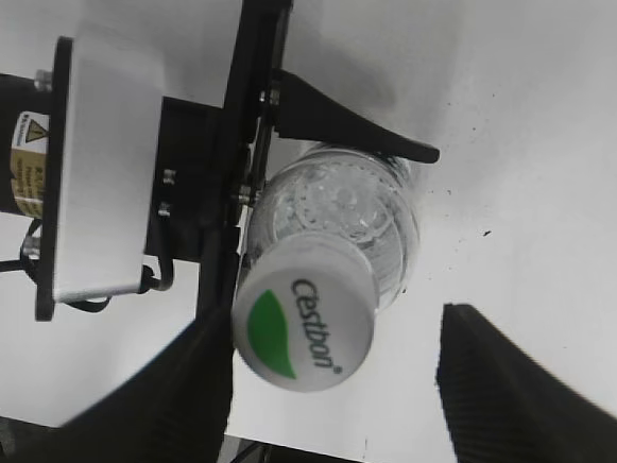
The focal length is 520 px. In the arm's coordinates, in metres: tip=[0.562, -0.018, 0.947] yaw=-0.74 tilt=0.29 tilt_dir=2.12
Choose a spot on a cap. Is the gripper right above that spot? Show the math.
Cap: pixel (305, 324)
Where the gripper would land: (337, 344)
Error right in the image ~ -0.005 m
Error up in the image ~ 0.009 m
Image right, in the arm's axes = (cos(yaw), sin(yaw)) = (cos(-0.74), sin(-0.74)) = (0.738, -0.674)
Image up, in the arm's axes = (-sin(yaw), cos(yaw)) = (0.674, 0.738)
Move = error right * image right + error up * image up = -0.005 * (0.738, -0.674) + 0.009 * (0.674, 0.738) = (0.002, 0.010) m
Target = tip + move = (0.562, -0.018) + (0.002, 0.010) = (0.564, -0.008) m
Length of the move = sqrt(0.002**2 + 0.010**2) = 0.010 m
Lined up (within 0.02 m)? 0.010 < 0.02, so yes
